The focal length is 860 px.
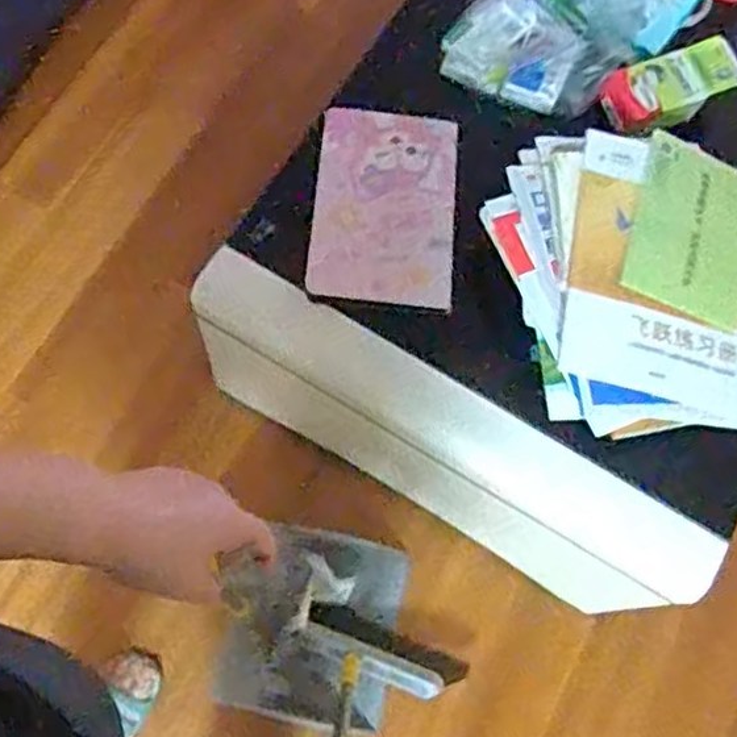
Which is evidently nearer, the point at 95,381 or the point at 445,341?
the point at 445,341

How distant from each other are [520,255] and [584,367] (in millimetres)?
168

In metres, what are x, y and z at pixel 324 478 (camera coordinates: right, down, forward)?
(-0.074, 0.184, 1.433)

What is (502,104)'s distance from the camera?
116.6 centimetres

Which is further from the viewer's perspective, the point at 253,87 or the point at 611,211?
the point at 253,87

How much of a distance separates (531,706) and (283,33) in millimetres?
1317

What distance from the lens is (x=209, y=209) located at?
5.212ft

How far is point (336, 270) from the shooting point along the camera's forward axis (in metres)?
1.06

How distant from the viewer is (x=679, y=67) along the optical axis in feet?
3.74

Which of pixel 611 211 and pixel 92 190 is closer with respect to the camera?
pixel 611 211

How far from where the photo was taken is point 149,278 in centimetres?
154.6

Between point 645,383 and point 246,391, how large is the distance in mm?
732

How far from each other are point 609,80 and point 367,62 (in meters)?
0.33

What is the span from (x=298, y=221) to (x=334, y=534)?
522 mm

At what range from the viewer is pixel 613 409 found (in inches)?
36.54

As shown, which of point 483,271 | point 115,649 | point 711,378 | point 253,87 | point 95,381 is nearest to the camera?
point 711,378

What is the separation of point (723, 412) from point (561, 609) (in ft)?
1.65

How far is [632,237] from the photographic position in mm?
932

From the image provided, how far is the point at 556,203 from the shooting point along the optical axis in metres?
0.99

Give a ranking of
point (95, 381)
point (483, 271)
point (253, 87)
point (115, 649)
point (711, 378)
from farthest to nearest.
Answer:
1. point (253, 87)
2. point (95, 381)
3. point (115, 649)
4. point (483, 271)
5. point (711, 378)

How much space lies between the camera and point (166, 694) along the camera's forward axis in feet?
4.17

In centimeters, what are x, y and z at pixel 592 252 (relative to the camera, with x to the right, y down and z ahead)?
(24.3, -12.6, 93.4)

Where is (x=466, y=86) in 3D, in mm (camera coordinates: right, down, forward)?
(130, -376, 1148)
